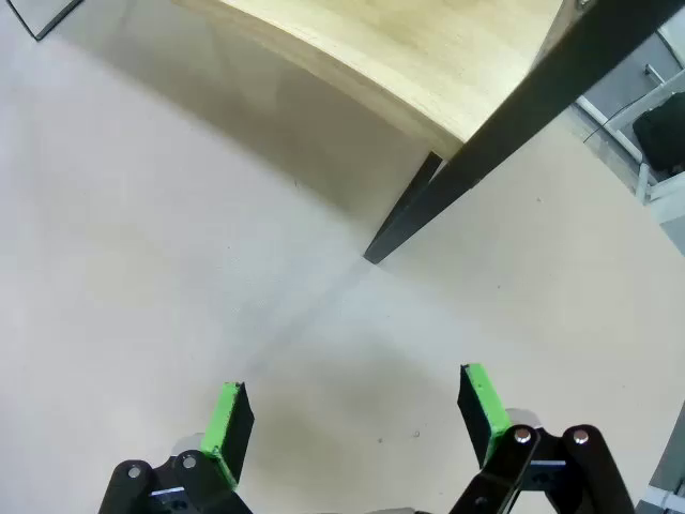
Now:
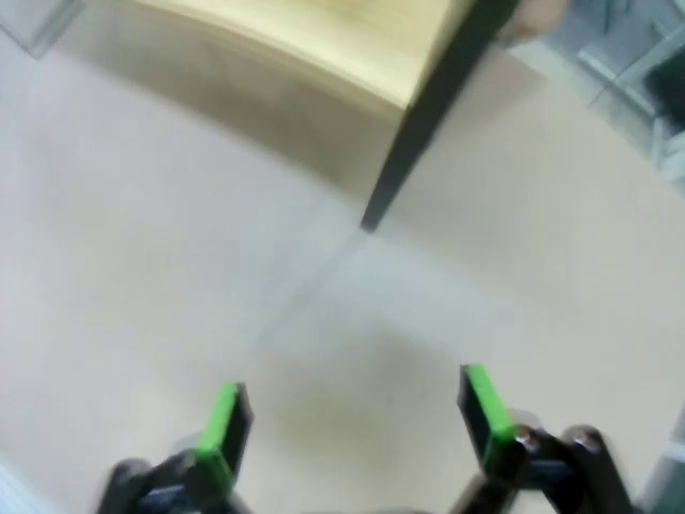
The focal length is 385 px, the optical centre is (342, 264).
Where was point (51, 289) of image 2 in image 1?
[28, 292]
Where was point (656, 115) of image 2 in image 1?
[643, 160]
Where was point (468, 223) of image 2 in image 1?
[473, 261]
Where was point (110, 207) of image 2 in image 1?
[99, 211]
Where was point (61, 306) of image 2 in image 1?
[37, 312]
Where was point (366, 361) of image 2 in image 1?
[361, 398]
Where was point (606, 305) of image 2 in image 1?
[600, 350]
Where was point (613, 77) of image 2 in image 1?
[605, 121]
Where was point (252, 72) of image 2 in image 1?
[262, 84]
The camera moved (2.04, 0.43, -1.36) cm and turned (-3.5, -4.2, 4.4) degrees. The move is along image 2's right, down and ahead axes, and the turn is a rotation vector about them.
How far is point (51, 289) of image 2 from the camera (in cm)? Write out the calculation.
Match in image 1: (28, 292)
Lens distortion: too large to triangulate
Estimated depth ≈ 26.0 cm
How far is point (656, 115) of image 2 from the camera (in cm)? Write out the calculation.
Match in image 1: (643, 160)
Lens distortion: too large to triangulate
Estimated depth ≈ 108.2 cm
